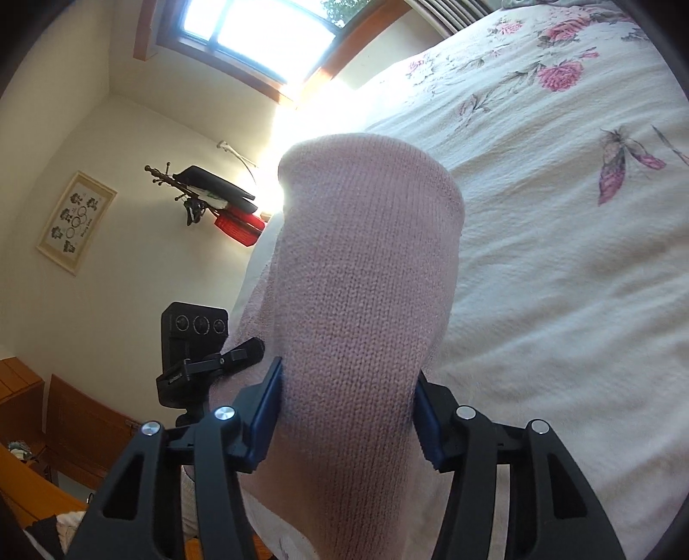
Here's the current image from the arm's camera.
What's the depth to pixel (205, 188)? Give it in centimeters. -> 183.8
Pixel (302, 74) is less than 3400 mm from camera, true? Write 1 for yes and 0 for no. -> 1
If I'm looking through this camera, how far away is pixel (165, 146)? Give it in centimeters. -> 183.6
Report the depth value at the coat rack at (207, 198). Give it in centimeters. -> 188.3
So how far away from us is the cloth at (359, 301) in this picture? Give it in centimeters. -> 9.8
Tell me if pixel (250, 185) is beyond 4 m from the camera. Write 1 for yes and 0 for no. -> 0
